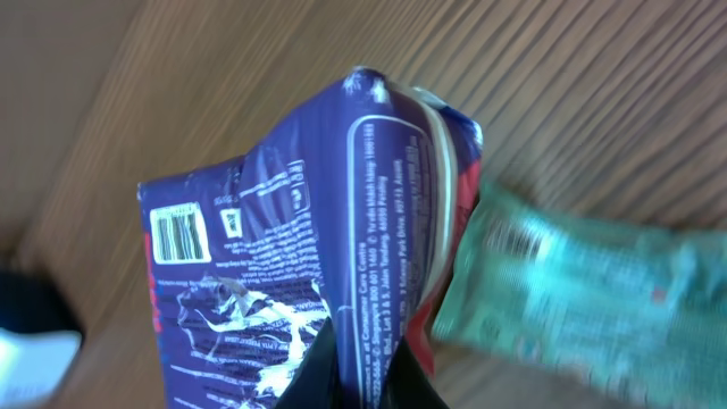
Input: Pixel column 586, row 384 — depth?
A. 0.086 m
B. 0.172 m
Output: B
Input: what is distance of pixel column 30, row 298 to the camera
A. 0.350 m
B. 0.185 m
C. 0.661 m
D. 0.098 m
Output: A
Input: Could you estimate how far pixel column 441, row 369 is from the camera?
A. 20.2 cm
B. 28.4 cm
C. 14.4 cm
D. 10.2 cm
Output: A
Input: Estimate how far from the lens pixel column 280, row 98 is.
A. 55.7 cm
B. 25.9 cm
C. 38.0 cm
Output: B
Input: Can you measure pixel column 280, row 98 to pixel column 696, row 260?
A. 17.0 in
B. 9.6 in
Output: B
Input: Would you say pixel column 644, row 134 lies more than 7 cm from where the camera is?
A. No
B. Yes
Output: B
